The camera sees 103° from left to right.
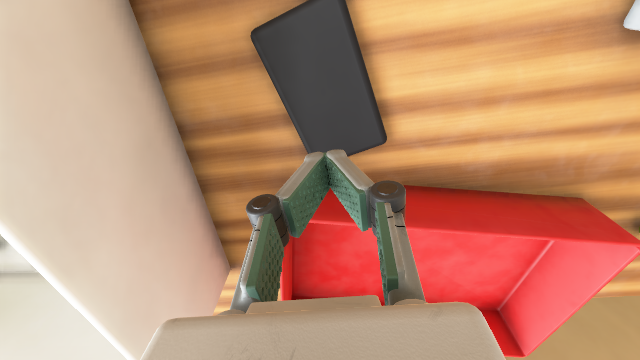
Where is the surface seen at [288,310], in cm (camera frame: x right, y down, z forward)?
(-0.8, 3.3, 6.5)

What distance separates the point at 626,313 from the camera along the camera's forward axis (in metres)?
1.026

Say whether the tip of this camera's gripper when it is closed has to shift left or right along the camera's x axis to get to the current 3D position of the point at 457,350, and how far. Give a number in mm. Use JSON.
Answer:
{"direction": "right", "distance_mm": 21}

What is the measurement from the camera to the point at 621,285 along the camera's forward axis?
463mm

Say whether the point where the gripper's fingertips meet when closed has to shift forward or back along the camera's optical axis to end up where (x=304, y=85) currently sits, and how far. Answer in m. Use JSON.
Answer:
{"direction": "forward", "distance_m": 0.119}

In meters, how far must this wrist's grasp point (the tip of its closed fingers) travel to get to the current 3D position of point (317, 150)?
0.165

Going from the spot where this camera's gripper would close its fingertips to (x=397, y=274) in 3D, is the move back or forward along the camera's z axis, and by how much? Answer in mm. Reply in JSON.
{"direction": "back", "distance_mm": 79}

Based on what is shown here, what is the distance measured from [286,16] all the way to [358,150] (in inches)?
6.34

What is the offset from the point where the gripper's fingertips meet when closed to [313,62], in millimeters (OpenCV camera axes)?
(-11, -118, 106)

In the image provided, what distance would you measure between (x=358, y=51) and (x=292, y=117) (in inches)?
3.90

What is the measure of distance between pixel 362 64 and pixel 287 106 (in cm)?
9.2

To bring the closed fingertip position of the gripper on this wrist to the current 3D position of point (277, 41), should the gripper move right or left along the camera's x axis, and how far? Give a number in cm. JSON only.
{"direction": "left", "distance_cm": 4.7}

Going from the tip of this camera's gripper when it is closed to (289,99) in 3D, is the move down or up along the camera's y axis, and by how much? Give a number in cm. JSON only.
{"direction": "up", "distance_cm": 8.6}

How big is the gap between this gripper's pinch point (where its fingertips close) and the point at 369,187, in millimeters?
44

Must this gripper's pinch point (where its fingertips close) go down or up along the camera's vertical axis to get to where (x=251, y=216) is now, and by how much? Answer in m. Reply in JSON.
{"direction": "down", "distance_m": 0.020}

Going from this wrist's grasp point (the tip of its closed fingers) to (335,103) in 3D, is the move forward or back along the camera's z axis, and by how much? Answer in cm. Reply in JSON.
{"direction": "forward", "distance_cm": 12.8}

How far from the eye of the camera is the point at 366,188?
4.66 inches

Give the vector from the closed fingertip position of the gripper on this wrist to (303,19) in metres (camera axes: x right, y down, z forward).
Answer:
(-0.020, -0.149, 0.086)

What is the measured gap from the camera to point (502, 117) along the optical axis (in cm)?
30.6

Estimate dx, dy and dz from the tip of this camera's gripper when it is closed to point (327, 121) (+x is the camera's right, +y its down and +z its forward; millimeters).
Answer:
(4, -65, 140)
